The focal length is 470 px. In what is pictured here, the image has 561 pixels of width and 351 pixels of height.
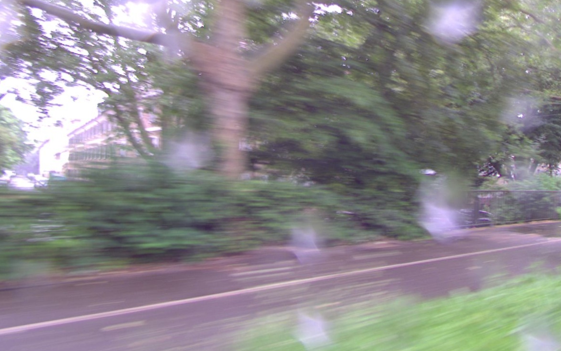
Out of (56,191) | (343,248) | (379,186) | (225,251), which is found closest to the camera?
(56,191)

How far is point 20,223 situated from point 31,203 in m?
0.25

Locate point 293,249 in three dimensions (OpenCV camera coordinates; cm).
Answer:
(22, 114, 765)

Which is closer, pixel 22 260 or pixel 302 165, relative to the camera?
pixel 22 260

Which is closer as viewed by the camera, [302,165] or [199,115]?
[199,115]

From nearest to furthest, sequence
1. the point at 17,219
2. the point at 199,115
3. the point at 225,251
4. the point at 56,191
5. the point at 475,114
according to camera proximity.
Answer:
the point at 17,219
the point at 56,191
the point at 225,251
the point at 199,115
the point at 475,114

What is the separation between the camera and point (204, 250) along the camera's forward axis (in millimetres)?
6896

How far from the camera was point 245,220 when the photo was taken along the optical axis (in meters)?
7.52

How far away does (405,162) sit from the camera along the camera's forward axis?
31.4 ft

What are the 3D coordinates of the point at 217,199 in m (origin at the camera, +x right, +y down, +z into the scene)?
(-0.93, 0.35, 7.11)

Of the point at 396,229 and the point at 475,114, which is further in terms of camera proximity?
the point at 475,114

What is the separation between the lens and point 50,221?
5752 mm

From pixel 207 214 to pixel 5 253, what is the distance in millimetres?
2503

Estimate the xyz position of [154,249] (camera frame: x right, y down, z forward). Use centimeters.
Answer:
(-161, 92, 617)

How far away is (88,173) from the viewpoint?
6.06m

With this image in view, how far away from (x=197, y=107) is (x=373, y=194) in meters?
4.07

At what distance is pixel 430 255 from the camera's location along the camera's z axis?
7744 millimetres

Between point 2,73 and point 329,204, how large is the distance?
2150 centimetres

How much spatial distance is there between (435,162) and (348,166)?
262 cm

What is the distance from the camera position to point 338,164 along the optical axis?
9445 mm

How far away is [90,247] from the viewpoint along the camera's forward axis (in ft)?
19.3

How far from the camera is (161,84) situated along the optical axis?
9442 millimetres

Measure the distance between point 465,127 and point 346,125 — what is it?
3.24 m
